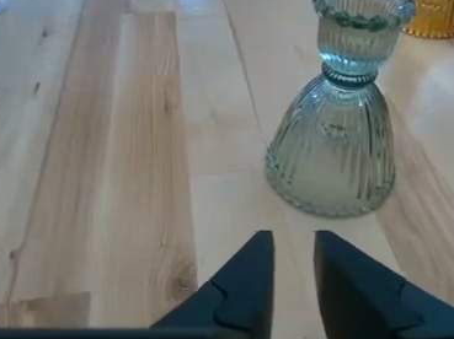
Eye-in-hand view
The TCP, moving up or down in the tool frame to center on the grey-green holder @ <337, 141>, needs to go 1.0 cm up.
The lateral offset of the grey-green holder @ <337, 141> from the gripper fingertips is 2.6 cm to the right.
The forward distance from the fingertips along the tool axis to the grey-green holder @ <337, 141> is 8.5 cm.
